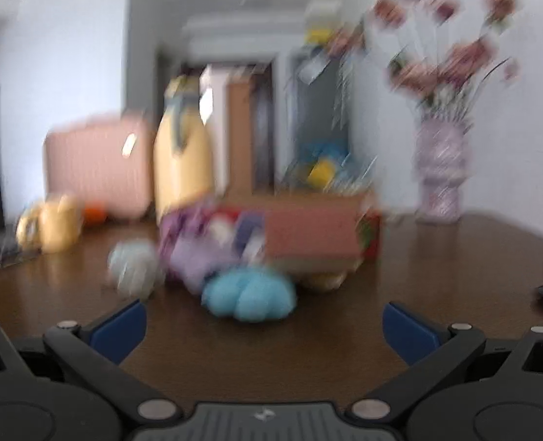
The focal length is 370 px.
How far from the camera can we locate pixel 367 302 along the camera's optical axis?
387mm

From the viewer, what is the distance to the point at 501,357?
80 millimetres

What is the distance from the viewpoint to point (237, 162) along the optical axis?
527.3 centimetres

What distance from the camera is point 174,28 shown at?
4083 mm

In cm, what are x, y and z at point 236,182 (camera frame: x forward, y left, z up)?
(532.6, 50.9, 55.1)

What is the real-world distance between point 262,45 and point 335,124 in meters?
2.250

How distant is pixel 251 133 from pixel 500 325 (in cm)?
505.1

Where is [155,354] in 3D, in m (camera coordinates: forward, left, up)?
(0.286, 0.099, -0.115)

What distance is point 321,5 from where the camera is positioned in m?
3.615

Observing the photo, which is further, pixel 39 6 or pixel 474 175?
pixel 39 6

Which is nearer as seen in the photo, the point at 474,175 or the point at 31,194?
the point at 474,175

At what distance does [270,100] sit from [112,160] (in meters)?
4.424

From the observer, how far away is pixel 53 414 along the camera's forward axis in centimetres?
5.1

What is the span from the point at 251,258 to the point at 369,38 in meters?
2.323

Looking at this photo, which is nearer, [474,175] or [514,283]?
[514,283]

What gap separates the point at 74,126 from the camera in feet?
2.697

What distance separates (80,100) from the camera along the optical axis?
9.364 feet

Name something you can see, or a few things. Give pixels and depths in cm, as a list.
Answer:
- sponge (312, 239): 37.9 cm
- blue plush (248, 295): 33.4 cm
